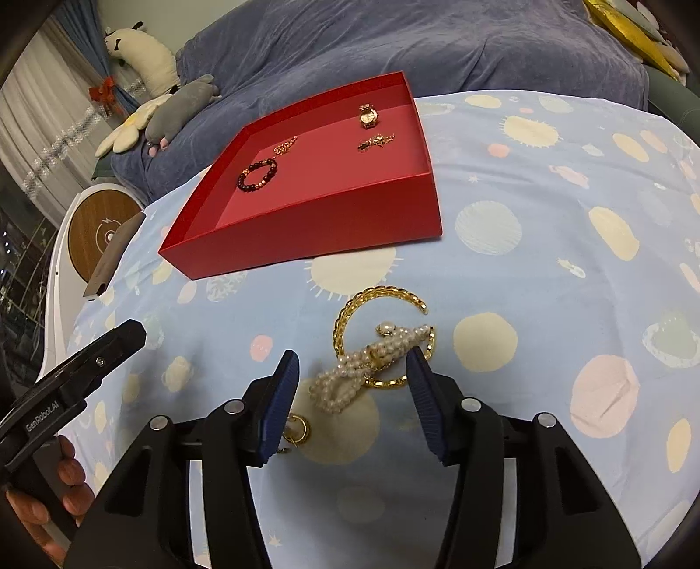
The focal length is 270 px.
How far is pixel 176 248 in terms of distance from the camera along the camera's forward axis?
19.5 cm

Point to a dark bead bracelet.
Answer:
(258,173)

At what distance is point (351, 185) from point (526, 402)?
20.8 cm

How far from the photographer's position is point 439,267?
15.7 centimetres

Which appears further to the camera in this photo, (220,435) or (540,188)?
(540,188)

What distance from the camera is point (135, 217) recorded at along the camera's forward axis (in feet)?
1.455

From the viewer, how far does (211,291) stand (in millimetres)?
221

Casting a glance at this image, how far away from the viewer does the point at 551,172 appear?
16.1cm

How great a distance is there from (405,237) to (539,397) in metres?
0.123

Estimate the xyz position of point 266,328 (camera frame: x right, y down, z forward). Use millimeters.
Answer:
(-58, 30, 178)

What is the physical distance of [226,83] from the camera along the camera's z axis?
976 mm

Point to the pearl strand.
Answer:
(367,363)

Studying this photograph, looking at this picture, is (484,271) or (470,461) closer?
(470,461)

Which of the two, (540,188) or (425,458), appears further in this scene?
(540,188)

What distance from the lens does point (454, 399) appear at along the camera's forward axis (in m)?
0.077

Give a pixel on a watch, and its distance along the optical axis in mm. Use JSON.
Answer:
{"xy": [369, 115], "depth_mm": 269}

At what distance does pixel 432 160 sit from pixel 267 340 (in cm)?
19.6

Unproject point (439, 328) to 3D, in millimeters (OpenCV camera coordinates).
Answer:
(47, 24, 138)

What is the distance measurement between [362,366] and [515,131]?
26.2cm

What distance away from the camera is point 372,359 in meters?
0.131
